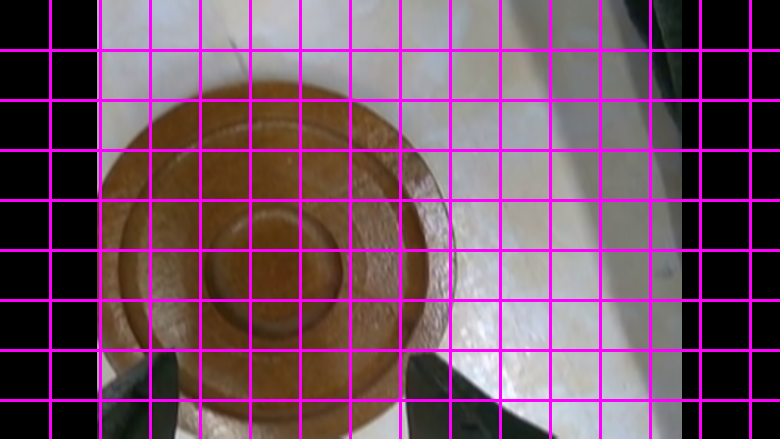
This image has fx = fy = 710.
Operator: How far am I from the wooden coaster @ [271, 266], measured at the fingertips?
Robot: About 2.6 in
